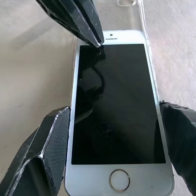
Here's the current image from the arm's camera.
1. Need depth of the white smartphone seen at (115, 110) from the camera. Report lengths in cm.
Depth: 9.9 centimeters.
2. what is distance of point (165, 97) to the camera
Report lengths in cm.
Approximately 12.4 centimeters.
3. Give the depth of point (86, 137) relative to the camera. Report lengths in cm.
The depth is 9.2 centimeters.
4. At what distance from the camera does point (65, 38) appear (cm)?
14.9 centimeters, roughly.
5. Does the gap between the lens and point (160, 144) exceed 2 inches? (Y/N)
Y.
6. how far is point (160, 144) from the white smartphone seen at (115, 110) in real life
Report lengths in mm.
roughly 32 millimeters
